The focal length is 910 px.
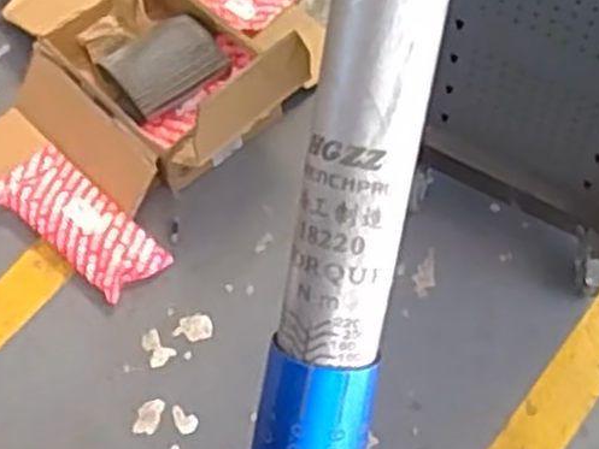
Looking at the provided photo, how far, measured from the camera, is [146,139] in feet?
5.599

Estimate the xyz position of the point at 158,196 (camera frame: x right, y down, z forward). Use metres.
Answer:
(-0.257, -0.047, 1.687)

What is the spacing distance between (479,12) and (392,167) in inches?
46.81

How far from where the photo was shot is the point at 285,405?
19.2cm

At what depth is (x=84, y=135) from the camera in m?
1.731

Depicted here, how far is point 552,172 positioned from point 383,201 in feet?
4.305

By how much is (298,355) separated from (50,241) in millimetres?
1540

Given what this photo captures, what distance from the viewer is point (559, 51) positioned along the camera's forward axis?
4.139 ft

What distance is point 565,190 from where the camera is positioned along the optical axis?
56.39 inches

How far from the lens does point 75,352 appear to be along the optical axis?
63.20 inches

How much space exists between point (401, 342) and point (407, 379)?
0.217 feet

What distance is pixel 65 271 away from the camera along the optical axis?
5.416 ft

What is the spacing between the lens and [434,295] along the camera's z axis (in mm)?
1605

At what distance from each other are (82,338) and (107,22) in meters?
0.662

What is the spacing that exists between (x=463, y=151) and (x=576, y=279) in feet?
0.976

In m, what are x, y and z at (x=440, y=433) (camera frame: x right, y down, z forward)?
(0.233, 0.348, 1.479)

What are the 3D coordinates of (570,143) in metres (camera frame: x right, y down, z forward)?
(0.404, -0.117, 1.373)

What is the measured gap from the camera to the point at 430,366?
1.543m
